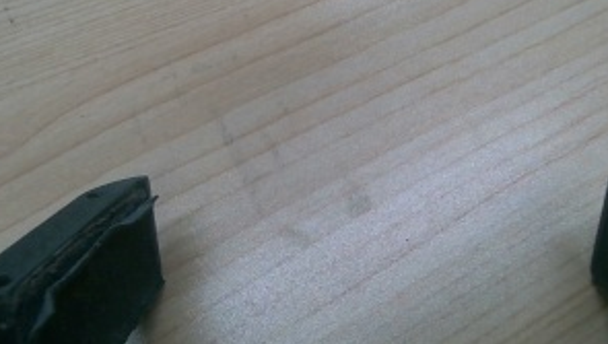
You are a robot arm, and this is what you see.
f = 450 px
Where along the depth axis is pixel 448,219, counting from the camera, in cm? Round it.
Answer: Approximately 10 cm.
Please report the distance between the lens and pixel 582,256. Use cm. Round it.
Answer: Approximately 10 cm.
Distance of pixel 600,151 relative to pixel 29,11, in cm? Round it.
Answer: Approximately 16 cm.
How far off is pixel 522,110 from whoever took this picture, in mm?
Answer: Approximately 113 mm.
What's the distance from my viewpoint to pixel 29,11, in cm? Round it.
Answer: Approximately 14 cm.
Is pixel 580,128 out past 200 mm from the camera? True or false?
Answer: False.
